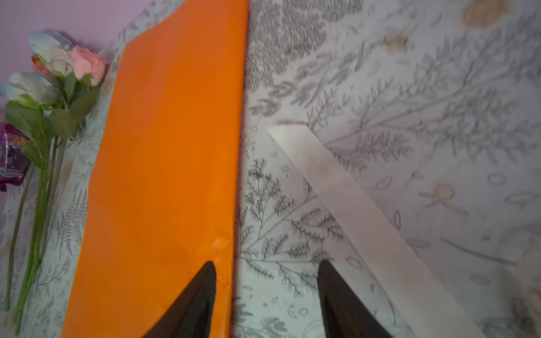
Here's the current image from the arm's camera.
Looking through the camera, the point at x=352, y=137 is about 13.5 cm away.
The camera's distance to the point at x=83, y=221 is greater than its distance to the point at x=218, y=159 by 11.4 cm.
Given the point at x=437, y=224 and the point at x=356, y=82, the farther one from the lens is the point at x=356, y=82.
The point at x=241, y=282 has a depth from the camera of 15.3 cm.
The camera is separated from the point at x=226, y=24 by 21.2 cm.
